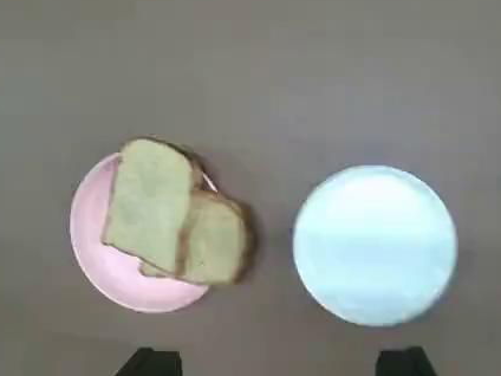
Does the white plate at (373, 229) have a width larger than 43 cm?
No.
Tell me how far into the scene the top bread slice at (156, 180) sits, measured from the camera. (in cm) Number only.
51.6
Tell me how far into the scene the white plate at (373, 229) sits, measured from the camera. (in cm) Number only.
53.5
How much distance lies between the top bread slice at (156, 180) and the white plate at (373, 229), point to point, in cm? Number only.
25.5
